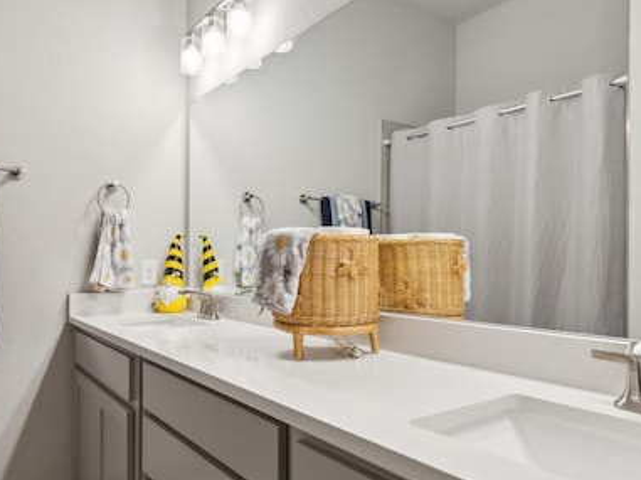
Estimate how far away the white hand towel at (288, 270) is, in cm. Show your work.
Edge pixels: (294, 227), (268, 311)
Physical span ~ 20.6 cm
Span in the image = sqrt((294 - 268)**2 + (311 - 227)**2) = 88 px
Focal length ~ 500 px
Distance from the camera = focal length * physical span / span in the image = 500 * 20.6 / 88 = 117.0 cm
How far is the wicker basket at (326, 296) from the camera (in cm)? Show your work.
Edge pixels: (371, 235), (371, 353)
Physical span ~ 27.1 cm
Span in the image = 353 - 235 = 118 px
Distance from the camera = focal length * physical span / span in the image = 500 * 27.1 / 118 = 114.8 cm
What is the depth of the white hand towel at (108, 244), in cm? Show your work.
Edge pixels: (111, 207), (110, 291)
Physical span ~ 33.9 cm
Span in the image = sqrt((111 - 110)**2 + (291 - 207)**2) = 84 px
Distance from the camera = focal length * physical span / span in the image = 500 * 33.9 / 84 = 201.8 cm
